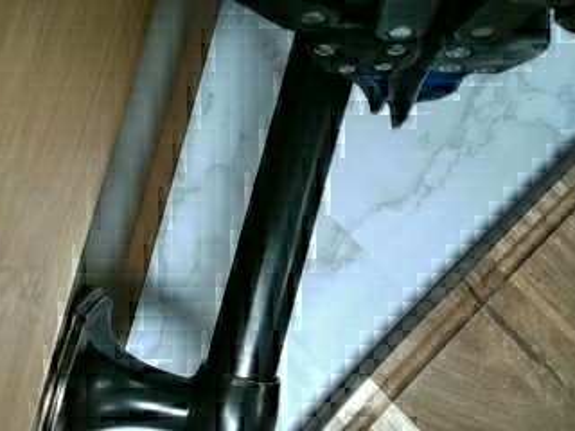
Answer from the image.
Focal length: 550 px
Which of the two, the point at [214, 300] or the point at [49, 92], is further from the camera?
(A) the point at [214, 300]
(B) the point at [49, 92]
(A) the point at [214, 300]
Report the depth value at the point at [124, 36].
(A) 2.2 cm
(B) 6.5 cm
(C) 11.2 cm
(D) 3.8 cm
(C) 11.2 cm
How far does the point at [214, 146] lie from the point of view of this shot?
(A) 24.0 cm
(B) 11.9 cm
(A) 24.0 cm
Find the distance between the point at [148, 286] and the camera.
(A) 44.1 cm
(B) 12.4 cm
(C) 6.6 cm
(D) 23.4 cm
(D) 23.4 cm
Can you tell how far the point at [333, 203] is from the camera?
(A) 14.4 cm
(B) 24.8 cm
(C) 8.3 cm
(B) 24.8 cm
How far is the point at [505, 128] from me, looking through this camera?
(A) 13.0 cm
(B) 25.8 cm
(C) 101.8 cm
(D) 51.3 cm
(B) 25.8 cm
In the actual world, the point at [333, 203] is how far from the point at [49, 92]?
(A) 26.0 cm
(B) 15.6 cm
(B) 15.6 cm
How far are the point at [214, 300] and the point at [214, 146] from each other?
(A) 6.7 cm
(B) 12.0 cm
(A) 6.7 cm
